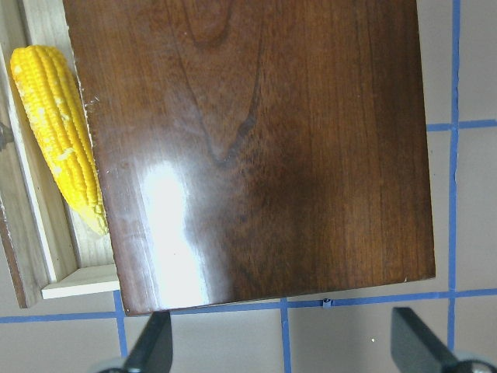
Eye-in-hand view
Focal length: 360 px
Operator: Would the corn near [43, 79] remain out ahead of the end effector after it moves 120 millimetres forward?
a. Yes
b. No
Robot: a
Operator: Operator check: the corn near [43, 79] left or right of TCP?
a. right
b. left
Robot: b
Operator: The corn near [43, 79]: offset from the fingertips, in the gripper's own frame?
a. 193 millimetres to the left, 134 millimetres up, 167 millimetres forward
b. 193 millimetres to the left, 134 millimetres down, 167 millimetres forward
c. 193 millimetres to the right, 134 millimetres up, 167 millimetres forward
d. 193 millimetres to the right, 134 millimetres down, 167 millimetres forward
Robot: a
